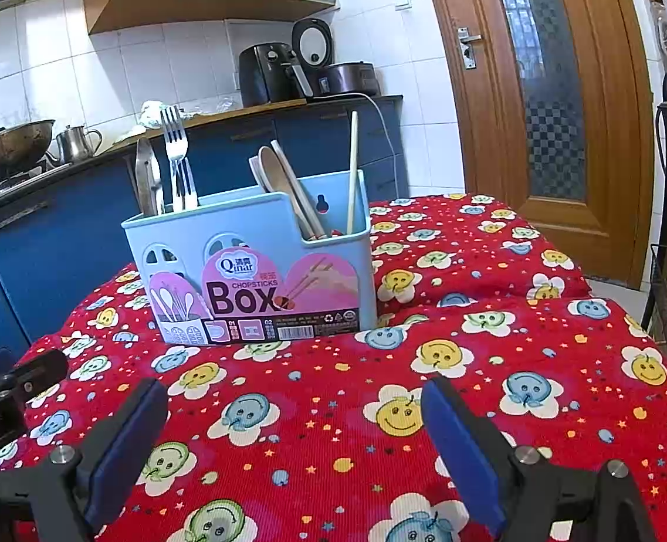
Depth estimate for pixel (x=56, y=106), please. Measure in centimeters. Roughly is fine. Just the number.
86

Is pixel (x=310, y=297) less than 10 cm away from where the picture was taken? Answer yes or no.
no

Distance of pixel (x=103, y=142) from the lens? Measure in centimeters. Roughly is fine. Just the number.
103

